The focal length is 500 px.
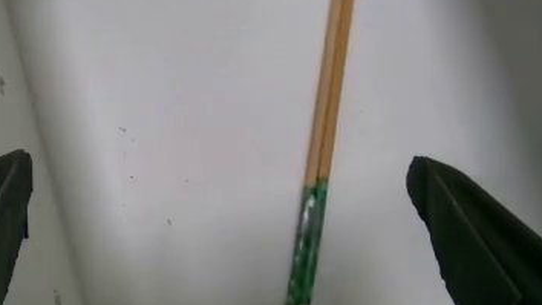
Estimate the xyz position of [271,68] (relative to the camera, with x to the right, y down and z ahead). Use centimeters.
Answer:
(-0.1, -4.7, 28.9)

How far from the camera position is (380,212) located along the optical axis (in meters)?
0.284

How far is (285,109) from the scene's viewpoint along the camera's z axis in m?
0.285

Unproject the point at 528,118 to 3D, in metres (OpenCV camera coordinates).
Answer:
(0.144, -0.018, 0.313)

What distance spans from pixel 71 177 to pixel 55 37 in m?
0.080

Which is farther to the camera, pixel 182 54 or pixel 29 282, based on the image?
pixel 182 54

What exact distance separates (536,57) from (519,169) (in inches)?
2.69

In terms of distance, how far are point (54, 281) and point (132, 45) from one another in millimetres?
137

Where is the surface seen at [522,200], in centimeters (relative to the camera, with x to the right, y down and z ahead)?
(13.7, 2.7, 30.2)

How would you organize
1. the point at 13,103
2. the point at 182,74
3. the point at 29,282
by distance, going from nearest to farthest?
the point at 29,282, the point at 13,103, the point at 182,74

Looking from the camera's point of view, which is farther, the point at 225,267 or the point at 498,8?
the point at 498,8

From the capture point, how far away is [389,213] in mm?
284

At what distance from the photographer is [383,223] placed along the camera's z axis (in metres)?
0.283

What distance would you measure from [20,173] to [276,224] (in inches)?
7.09

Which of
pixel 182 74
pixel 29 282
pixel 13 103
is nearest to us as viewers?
pixel 29 282

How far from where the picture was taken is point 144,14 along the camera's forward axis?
10.97 inches

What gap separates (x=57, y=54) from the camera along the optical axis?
0.267 metres

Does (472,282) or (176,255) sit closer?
(472,282)

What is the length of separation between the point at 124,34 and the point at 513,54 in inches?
8.89

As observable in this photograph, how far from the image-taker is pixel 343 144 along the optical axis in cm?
28.7

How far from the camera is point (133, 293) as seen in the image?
25.4cm

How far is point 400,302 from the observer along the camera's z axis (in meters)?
0.275

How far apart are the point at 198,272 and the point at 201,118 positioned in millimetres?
84
